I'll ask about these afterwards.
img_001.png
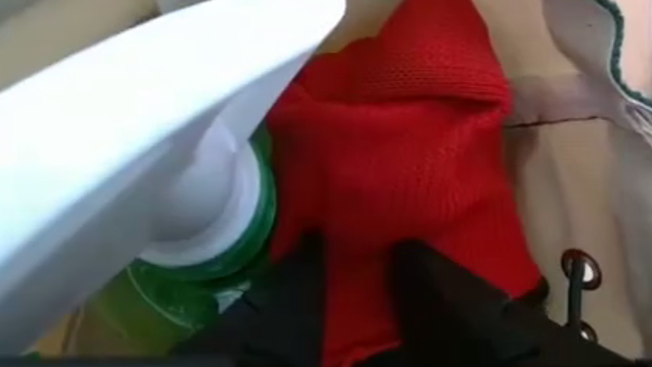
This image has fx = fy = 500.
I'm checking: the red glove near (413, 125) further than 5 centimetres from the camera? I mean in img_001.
yes
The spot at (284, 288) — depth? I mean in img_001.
about 8 centimetres
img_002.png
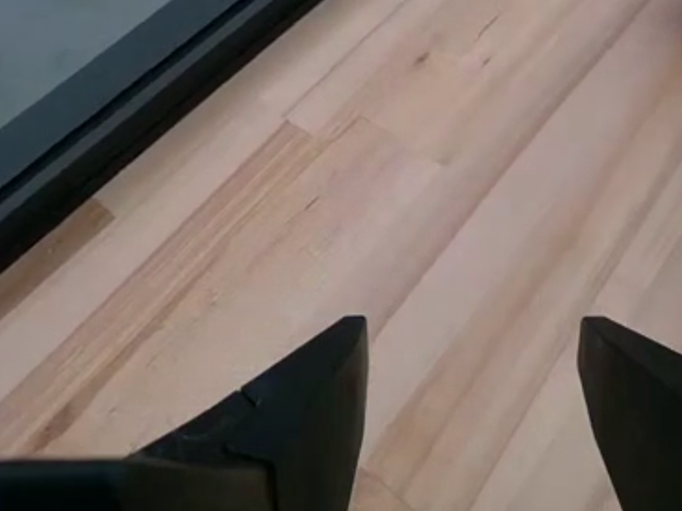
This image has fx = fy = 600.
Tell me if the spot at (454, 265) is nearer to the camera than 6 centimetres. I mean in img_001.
no
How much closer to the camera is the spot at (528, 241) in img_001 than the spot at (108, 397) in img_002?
10 centimetres
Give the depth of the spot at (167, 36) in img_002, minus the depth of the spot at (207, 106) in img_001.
21 centimetres
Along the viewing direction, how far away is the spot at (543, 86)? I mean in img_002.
about 26 centimetres
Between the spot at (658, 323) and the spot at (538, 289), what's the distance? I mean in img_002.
about 4 centimetres
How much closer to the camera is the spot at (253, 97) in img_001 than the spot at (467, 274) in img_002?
15 centimetres
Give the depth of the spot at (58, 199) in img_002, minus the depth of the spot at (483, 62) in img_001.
16 centimetres
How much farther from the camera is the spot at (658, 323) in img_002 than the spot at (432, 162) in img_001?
11 centimetres
